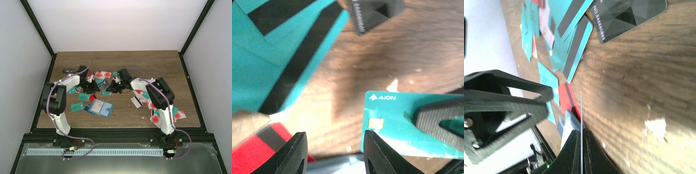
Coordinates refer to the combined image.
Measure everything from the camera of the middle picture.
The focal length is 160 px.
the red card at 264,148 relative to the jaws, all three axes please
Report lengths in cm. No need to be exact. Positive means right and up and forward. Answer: -5, -2, 1
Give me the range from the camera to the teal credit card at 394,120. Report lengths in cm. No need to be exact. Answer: 12
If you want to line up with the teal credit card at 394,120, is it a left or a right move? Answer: right
